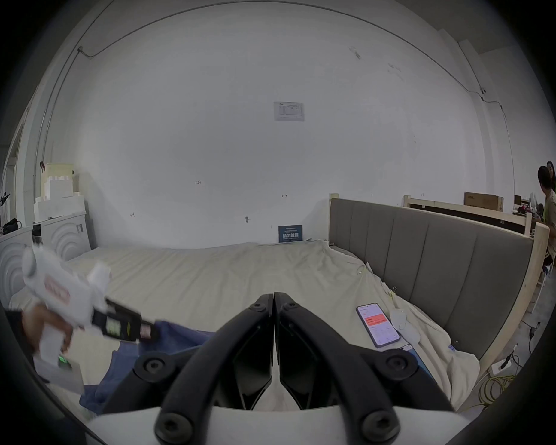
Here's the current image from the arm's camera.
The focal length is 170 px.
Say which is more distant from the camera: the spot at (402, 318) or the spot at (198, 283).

The spot at (198, 283).

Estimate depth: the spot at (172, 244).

115.3 cm.

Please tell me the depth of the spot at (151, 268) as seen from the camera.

73.7 cm.

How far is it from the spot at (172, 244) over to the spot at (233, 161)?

78.0 cm.

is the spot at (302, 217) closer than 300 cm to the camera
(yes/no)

Yes.

